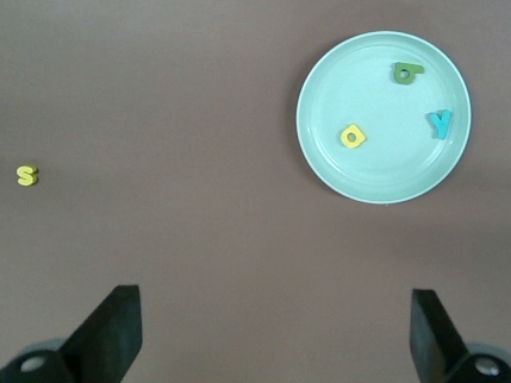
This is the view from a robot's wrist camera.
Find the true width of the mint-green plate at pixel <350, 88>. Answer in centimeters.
19.8
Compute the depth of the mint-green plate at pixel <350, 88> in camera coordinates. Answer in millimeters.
537
